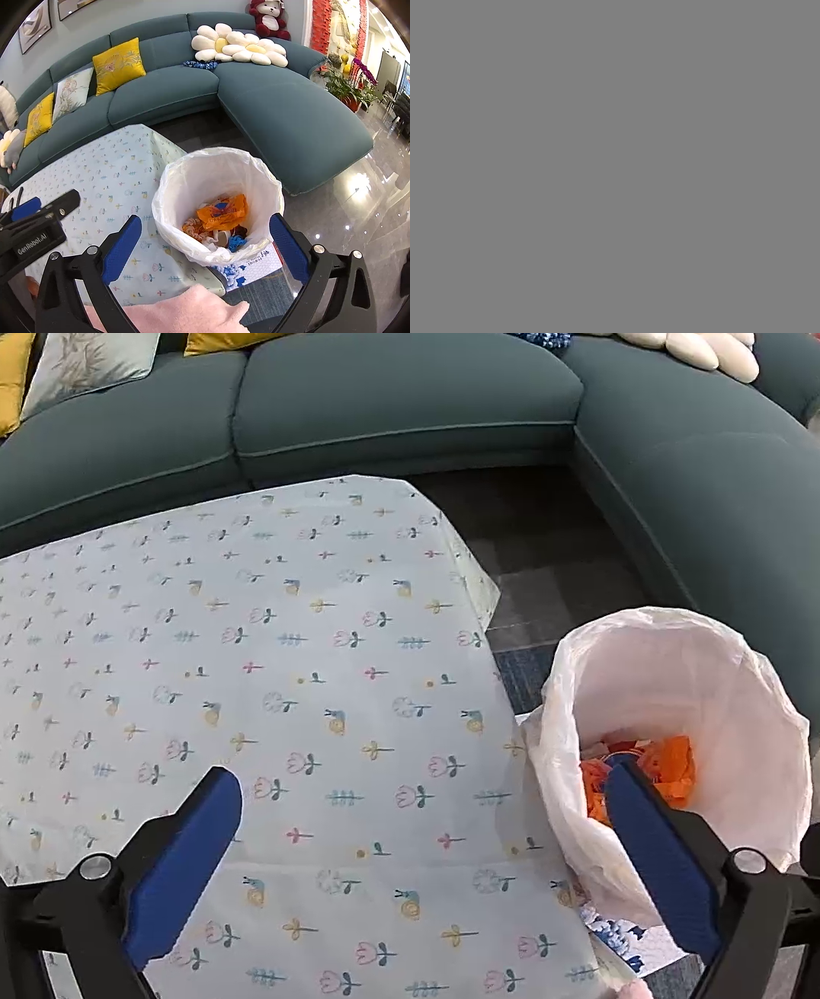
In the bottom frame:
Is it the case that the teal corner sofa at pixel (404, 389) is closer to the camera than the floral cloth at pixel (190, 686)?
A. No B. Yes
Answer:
A. No
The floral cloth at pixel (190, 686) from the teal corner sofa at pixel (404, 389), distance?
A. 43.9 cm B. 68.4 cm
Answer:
B. 68.4 cm
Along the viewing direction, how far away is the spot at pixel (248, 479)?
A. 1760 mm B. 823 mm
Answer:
B. 823 mm
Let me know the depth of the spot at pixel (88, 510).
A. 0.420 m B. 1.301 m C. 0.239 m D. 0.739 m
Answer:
D. 0.739 m
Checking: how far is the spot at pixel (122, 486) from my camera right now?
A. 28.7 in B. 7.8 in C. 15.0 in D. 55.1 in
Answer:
A. 28.7 in
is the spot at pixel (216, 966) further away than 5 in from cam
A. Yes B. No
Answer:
A. Yes
